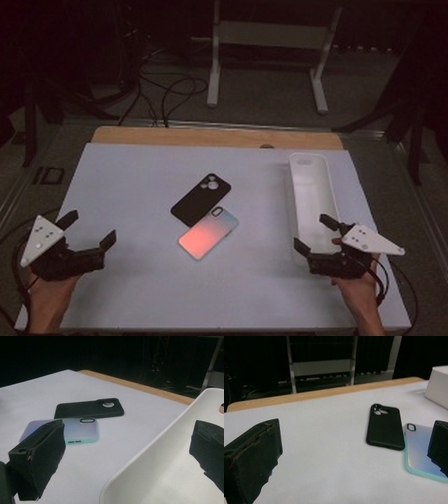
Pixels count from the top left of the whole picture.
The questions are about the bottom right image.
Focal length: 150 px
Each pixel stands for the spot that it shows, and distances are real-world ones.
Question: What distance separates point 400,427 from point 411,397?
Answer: 209 millimeters

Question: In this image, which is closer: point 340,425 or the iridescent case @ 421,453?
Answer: The iridescent case @ 421,453

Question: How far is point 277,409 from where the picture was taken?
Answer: 405 millimeters

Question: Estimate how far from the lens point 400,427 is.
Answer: 342 millimeters

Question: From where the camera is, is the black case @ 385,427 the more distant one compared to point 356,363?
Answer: No

